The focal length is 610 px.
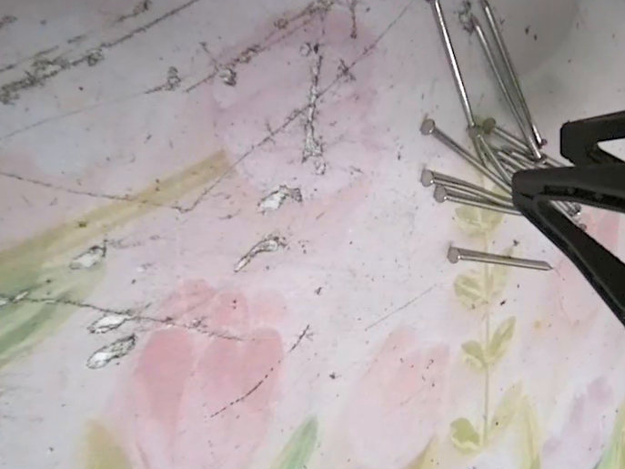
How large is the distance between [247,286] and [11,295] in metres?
0.073

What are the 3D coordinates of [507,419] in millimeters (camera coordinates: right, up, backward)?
(105, -92, -315)

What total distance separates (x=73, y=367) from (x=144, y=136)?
71mm

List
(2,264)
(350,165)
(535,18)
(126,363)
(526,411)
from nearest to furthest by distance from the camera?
(2,264), (126,363), (350,165), (535,18), (526,411)

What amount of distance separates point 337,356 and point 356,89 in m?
0.100

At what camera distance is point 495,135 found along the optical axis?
0.908 ft

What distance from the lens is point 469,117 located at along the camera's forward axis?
265mm

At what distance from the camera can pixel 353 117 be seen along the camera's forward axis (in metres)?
0.237

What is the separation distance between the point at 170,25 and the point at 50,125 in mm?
45

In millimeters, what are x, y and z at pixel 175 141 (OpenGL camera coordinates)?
(-43, 28, -206)

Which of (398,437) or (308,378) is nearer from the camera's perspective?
(308,378)

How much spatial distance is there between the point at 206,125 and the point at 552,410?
24.8 cm

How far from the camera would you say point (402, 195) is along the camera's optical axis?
10.04 inches

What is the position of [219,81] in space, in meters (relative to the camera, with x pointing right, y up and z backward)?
(-0.029, 0.047, -0.210)

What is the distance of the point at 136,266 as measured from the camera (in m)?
0.207

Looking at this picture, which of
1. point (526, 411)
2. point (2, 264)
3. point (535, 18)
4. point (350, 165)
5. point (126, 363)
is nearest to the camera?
point (2, 264)

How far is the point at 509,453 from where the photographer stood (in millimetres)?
321

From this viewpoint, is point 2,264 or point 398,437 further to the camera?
point 398,437

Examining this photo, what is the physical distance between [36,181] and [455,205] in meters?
0.165

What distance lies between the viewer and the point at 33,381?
0.650 feet

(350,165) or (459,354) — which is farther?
(459,354)

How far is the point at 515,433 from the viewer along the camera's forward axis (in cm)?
32.0

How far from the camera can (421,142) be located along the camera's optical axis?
0.255 metres
